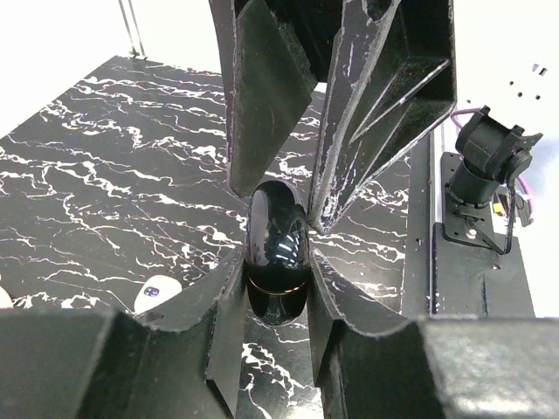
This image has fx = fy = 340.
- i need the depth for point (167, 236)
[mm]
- Approx. 473 mm.
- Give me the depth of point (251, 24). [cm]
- Approx. 13.7 cm.
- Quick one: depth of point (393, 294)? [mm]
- Approx. 430 mm.
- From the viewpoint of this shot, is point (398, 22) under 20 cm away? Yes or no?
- Yes.
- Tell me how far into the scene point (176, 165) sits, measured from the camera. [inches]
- Approx. 22.3 in.
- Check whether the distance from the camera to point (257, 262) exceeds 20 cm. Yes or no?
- No.
